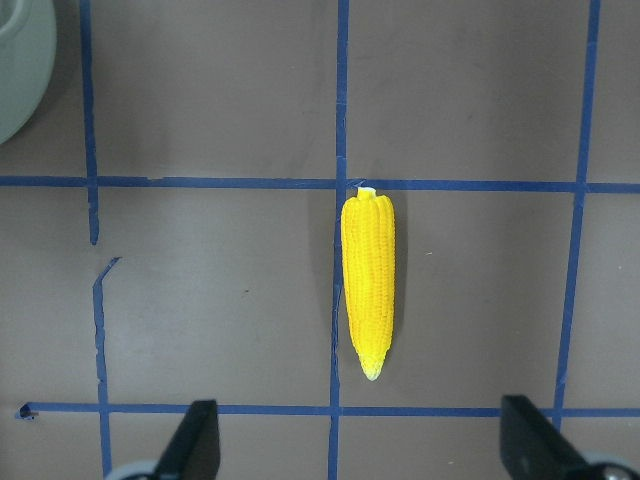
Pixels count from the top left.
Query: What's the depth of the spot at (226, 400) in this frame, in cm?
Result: 48.9
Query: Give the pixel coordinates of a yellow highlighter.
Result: No yellow highlighter visible.
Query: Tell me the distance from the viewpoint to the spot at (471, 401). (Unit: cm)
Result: 49.1
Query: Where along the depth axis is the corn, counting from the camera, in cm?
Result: 42.5
